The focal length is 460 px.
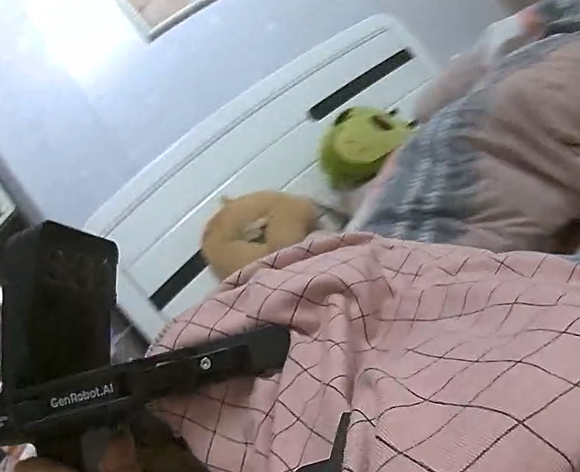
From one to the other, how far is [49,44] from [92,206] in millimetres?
662

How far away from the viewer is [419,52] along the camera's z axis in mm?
1742

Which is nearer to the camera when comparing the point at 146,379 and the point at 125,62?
the point at 146,379

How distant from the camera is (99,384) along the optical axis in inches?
6.84

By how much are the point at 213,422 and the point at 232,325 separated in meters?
0.05

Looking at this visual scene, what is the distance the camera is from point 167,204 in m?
1.45

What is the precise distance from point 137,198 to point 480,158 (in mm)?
1115

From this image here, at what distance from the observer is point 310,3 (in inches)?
68.98

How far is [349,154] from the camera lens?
4.521 ft

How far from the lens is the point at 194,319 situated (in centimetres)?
22.9

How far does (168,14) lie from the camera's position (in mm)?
1594

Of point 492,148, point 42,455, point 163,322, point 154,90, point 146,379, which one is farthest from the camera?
point 154,90

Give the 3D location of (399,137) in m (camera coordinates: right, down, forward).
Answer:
(0.341, -0.323, 1.449)

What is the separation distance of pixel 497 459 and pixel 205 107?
5.496ft

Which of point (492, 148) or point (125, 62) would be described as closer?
point (492, 148)

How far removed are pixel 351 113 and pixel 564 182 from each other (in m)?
0.97

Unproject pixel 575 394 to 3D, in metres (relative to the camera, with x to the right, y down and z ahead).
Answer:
(0.050, 0.027, 0.067)

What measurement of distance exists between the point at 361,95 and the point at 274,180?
1.530 ft

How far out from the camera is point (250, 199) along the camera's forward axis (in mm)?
1459

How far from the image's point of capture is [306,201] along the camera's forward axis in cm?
147.6

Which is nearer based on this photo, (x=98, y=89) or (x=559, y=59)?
(x=559, y=59)

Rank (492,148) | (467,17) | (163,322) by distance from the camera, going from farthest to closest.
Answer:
(467,17) → (163,322) → (492,148)

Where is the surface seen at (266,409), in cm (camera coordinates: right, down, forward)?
(-1.1, 6.8, 17.4)
